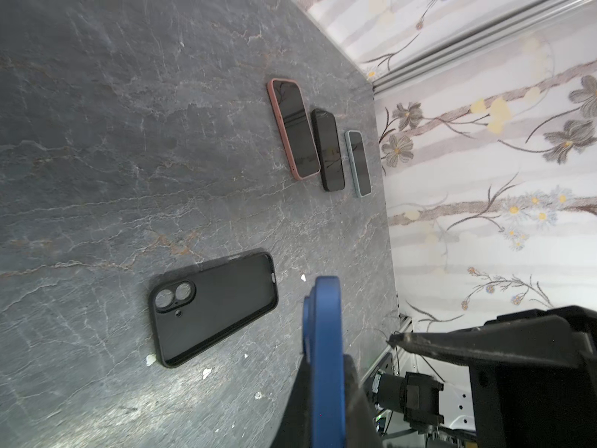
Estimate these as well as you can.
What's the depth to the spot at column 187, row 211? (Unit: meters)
0.280
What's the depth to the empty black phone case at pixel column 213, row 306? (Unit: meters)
0.289
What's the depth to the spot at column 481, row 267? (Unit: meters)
0.659
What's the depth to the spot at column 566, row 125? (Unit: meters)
0.526
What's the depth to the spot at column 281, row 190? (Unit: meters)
0.392
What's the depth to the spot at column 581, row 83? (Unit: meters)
0.507
